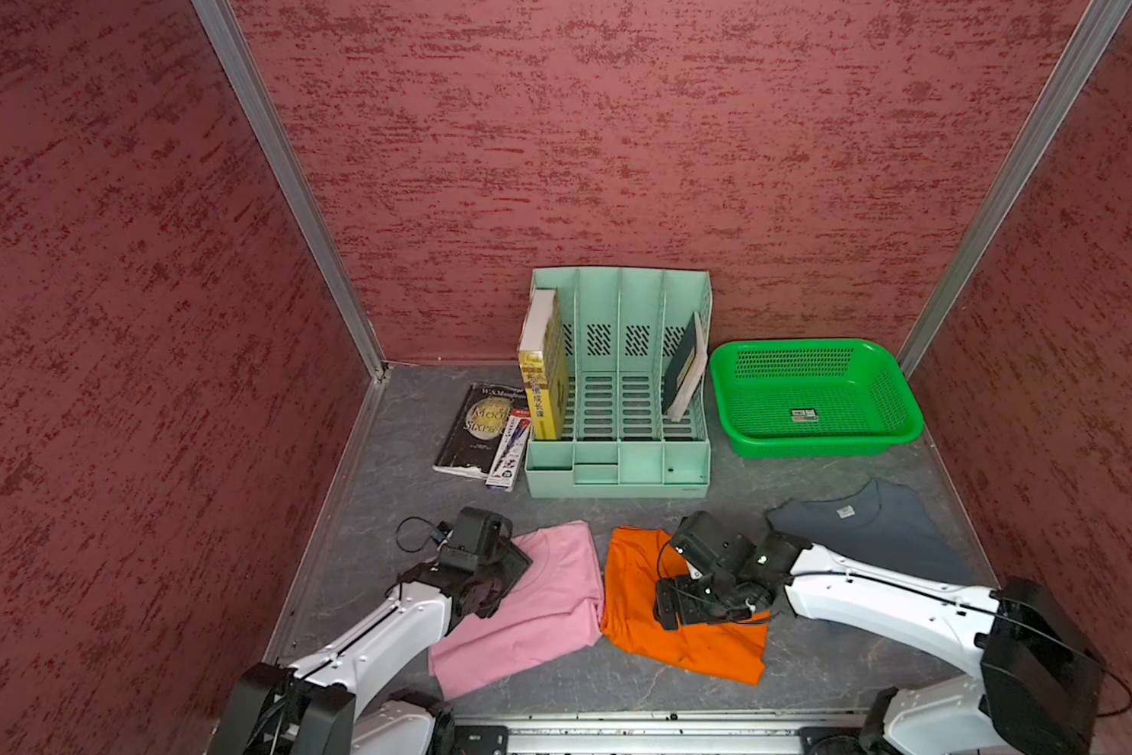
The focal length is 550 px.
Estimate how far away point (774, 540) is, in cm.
61.7
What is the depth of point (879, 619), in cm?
51.1
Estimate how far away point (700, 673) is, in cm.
82.7
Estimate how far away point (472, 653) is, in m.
0.83
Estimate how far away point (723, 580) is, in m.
0.64
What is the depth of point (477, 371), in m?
1.22
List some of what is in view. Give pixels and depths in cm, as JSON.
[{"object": "green plastic basket", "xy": [775, 399], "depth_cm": 117.1}, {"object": "thin book in organizer", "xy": [687, 372], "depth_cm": 102.9}, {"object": "mint green file organizer", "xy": [638, 375], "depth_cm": 120.5}, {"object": "black book with gold emblem", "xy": [470, 445], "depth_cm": 106.8}, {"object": "yellow book", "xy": [546, 372], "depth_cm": 91.0}, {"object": "white red blue booklet", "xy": [511, 447], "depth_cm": 104.8}]
